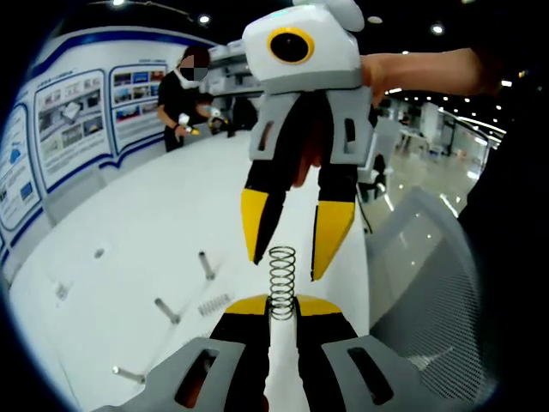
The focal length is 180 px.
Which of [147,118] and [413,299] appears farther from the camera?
[147,118]

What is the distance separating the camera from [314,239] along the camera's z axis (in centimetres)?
10.1

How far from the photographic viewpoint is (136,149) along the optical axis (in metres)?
1.702

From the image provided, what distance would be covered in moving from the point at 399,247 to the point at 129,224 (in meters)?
0.664

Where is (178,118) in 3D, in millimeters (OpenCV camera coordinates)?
(-770, -719, 1138)

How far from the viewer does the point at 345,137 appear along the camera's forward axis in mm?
99

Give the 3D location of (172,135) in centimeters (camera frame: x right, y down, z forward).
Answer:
(-87.5, -62.7, 124.7)

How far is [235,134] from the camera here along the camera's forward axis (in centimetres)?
149.5

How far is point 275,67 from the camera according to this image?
0.092 metres

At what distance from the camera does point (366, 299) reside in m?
0.242

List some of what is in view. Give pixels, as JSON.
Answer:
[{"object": "spring", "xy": [281, 281]}]

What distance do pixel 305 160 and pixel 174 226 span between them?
38.9 centimetres

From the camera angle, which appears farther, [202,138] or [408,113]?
[408,113]

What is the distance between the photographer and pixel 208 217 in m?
0.436

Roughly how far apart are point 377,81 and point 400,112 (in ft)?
20.343

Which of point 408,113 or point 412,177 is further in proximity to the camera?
point 408,113

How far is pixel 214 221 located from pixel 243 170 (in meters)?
0.341

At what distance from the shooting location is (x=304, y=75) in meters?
0.095
